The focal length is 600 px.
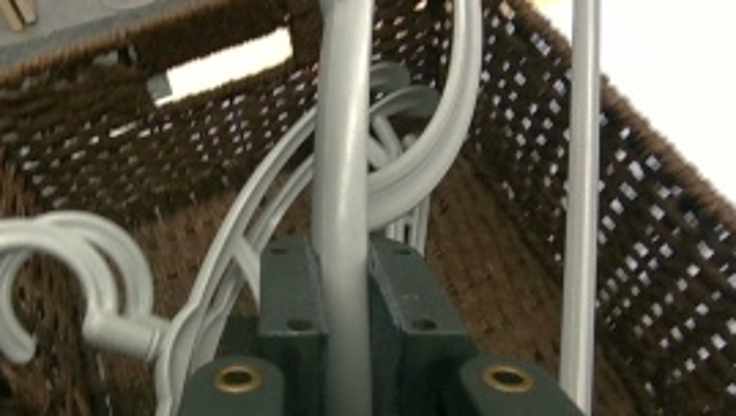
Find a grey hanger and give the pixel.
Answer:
[337, 190]

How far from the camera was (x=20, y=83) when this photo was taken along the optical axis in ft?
0.87

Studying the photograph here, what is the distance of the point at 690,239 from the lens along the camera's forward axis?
0.23m

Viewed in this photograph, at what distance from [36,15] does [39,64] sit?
1.55 meters

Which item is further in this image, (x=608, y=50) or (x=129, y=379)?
(x=608, y=50)

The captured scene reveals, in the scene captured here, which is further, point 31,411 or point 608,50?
point 608,50

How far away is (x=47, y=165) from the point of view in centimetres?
30.1

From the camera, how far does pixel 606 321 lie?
30.1 centimetres

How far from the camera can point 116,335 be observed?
8.02 inches

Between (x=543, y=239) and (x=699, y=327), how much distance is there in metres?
0.10

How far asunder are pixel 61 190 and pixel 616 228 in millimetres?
282

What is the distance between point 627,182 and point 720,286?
0.168 feet

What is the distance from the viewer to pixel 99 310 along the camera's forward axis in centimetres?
20.5

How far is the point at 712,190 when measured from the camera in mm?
221

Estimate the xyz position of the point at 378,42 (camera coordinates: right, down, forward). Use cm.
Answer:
(0.5, -9.5, 35.4)

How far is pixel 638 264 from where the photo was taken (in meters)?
0.27

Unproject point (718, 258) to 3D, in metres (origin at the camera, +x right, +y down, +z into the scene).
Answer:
(0.121, 0.018, 0.224)

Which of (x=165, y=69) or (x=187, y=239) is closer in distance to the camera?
(x=165, y=69)
